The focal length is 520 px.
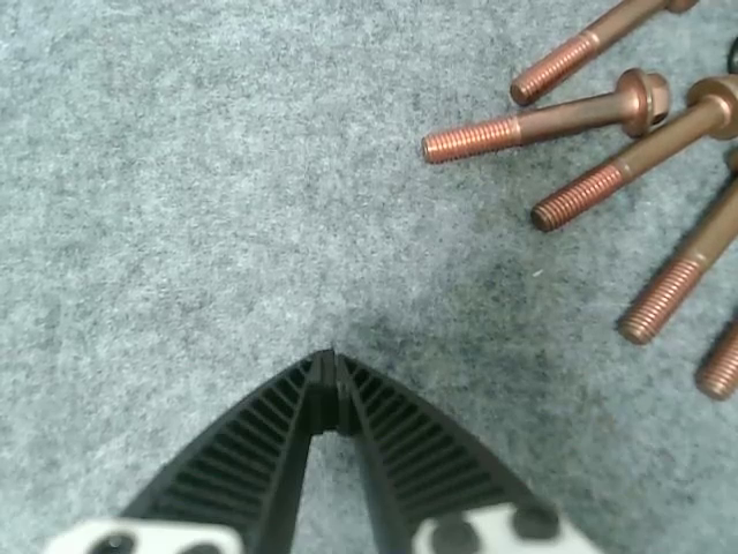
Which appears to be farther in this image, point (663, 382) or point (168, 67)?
point (168, 67)

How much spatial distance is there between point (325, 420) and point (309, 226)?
0.219 feet

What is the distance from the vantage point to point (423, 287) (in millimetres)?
159

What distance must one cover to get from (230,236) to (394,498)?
0.106 m

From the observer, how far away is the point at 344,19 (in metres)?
0.183

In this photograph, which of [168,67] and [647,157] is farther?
[168,67]

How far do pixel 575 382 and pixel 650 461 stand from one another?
0.093 ft

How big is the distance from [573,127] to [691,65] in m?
0.054

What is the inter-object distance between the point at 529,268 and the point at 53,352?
0.146 m

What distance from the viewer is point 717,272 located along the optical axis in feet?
0.518

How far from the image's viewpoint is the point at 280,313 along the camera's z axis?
158 millimetres

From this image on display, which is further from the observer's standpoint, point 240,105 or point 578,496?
point 240,105

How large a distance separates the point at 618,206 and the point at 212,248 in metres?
0.128

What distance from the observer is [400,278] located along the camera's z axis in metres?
0.160

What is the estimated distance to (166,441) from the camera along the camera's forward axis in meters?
0.149

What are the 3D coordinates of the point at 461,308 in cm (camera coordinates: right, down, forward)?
(2.8, 1.0, 15.7)

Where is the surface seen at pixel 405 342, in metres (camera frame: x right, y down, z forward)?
(0.011, 0.019, 0.155)

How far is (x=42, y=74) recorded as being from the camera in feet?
0.589

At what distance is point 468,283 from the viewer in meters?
0.159

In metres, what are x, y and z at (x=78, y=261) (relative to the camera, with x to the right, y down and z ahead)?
(-0.090, -0.005, 0.163)

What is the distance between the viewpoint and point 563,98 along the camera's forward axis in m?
0.173
